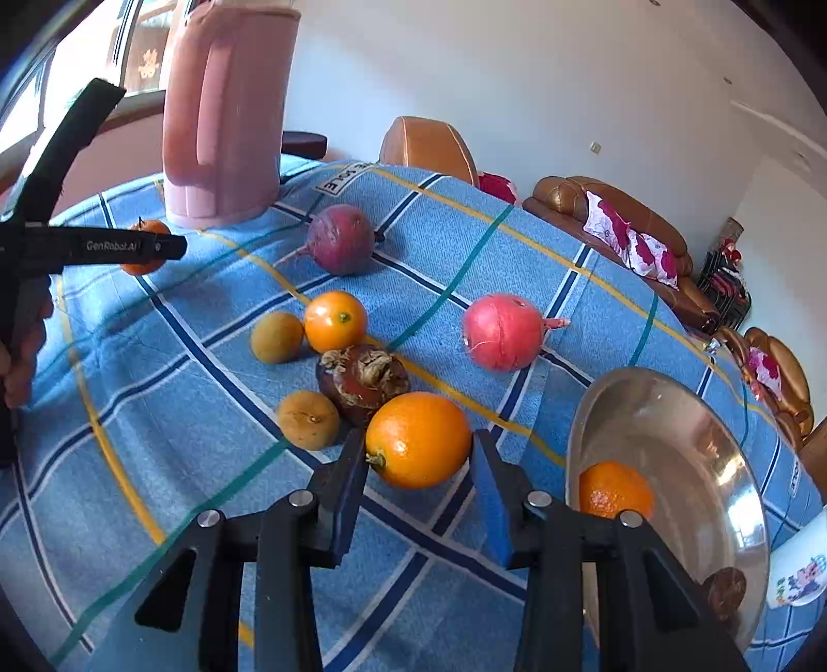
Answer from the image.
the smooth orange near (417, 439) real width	0.036 m
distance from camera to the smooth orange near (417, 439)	0.100 m
